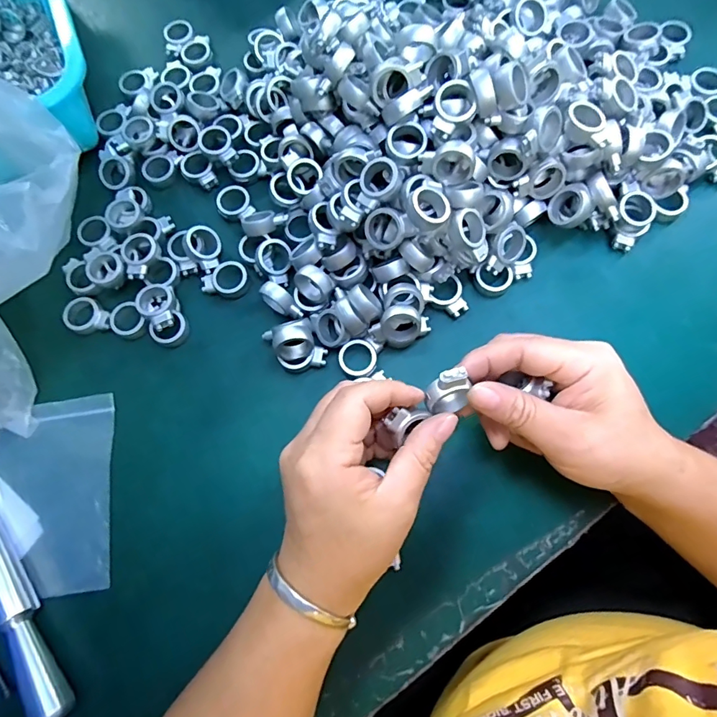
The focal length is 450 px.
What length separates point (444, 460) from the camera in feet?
0.952

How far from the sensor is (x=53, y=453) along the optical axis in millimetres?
303

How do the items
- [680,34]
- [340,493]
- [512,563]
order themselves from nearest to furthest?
[340,493] → [512,563] → [680,34]

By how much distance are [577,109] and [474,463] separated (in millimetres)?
237

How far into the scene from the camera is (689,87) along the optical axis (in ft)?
1.159

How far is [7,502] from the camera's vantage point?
0.299 metres

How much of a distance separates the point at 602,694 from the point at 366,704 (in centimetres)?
12.6

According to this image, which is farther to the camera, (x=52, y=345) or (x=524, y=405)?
(x=52, y=345)

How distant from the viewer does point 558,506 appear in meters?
0.281

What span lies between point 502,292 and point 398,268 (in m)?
0.079

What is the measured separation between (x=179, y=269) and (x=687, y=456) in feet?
1.116

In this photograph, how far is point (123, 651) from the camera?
27.2cm

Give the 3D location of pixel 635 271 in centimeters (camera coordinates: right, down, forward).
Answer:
(20.0, -6.3, 32.6)

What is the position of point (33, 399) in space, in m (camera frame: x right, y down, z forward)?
(-0.224, 0.028, 0.310)

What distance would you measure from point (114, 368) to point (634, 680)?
35.3 cm

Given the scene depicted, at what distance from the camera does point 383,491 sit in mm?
214

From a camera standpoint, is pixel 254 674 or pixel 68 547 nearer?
pixel 254 674

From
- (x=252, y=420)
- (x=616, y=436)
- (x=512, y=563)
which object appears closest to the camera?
(x=616, y=436)

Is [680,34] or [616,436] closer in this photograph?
[616,436]

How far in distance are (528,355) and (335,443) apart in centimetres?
11.0

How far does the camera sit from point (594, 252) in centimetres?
32.9

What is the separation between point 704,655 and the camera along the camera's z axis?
0.208 m

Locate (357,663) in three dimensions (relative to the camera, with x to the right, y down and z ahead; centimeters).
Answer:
(-0.1, 17.9, 26.5)
